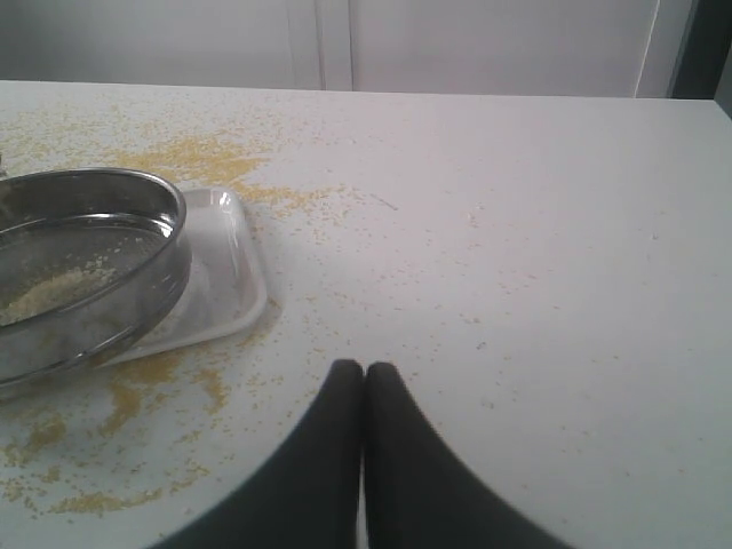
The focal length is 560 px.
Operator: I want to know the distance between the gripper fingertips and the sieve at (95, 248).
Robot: about 0.381 m
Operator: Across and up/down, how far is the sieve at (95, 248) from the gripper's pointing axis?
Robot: 0.204 m to the left / 0.079 m down
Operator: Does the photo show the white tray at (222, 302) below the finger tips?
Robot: no
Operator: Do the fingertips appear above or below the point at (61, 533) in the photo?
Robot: above
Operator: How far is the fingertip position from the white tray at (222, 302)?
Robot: about 0.287 m
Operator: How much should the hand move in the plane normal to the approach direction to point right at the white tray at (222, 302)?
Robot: 0.095 m to the left / 0.097 m down
